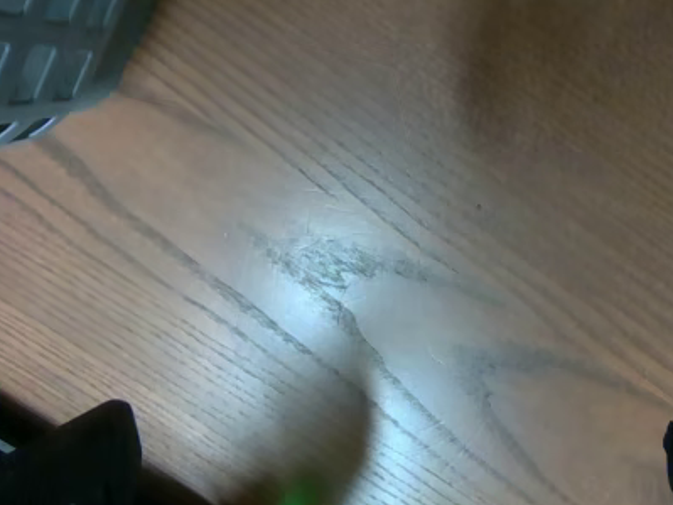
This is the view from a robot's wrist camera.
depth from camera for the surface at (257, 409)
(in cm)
29.9
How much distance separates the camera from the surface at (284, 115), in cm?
25.8
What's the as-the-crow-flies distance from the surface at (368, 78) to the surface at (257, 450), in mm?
203
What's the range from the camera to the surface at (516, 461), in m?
0.274
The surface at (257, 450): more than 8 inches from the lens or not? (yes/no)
yes
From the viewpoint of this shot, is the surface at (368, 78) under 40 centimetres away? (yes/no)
yes
